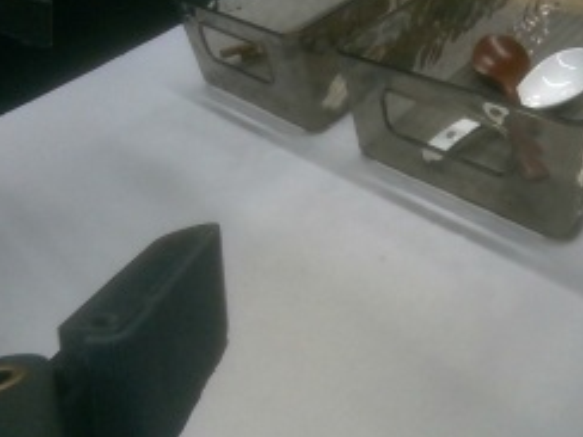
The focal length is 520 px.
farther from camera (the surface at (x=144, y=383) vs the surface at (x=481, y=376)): the surface at (x=481, y=376)
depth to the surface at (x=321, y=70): 13.7 inches
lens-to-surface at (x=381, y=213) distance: 11.9 inches
